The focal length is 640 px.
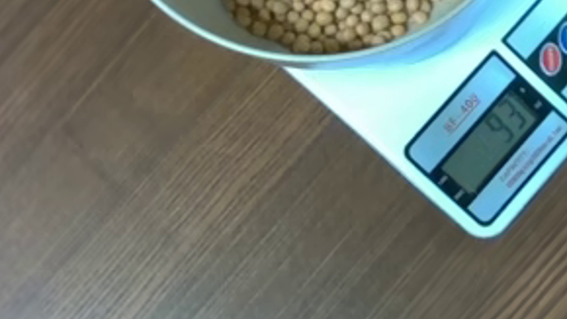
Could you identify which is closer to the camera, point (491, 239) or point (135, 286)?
point (491, 239)

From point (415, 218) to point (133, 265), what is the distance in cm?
14.3

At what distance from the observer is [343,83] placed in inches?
12.03

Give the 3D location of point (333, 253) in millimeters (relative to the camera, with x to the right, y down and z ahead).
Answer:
(26, 47, 318)

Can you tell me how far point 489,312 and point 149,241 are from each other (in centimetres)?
17.4

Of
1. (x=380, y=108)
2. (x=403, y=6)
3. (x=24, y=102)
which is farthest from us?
(x=24, y=102)

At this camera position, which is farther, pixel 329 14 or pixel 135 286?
pixel 135 286

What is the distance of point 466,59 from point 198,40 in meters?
0.140

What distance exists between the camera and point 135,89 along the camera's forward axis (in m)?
0.351

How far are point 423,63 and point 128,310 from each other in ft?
0.624

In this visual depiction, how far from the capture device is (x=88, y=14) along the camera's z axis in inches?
14.26

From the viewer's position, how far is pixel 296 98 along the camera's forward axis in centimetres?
33.3

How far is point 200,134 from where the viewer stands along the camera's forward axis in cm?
34.0

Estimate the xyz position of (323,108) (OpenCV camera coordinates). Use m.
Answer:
(0.022, -0.026, 0.329)

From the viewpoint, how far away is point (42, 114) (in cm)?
35.9

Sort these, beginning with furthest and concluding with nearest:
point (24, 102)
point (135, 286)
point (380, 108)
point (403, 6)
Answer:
point (24, 102) > point (135, 286) > point (380, 108) > point (403, 6)

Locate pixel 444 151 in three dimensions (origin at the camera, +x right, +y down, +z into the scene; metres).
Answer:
(0.077, -0.004, 0.294)

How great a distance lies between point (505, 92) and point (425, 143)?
0.152ft

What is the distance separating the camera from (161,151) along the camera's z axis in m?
0.343

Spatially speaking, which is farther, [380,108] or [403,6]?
[380,108]

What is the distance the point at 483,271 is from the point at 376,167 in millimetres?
75

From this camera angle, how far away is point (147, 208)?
0.340 m

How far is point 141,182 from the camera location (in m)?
0.343
